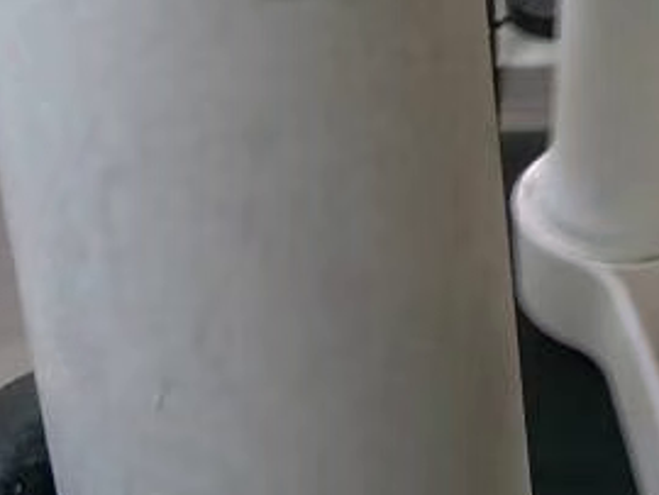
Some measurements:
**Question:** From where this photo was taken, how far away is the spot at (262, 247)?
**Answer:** roughly 60 mm

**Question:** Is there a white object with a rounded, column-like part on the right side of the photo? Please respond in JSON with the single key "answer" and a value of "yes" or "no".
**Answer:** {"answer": "yes"}

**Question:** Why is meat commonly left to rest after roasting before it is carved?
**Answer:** Resting allows the juices to settle back into the meat, so that less liquid is lost when it is carved.

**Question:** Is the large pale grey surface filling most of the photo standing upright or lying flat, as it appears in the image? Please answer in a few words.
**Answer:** It appears upright.

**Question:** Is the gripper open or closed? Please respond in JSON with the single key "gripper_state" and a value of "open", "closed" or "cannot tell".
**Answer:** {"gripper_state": "cannot tell"}

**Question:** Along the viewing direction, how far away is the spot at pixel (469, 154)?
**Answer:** roughly 66 mm

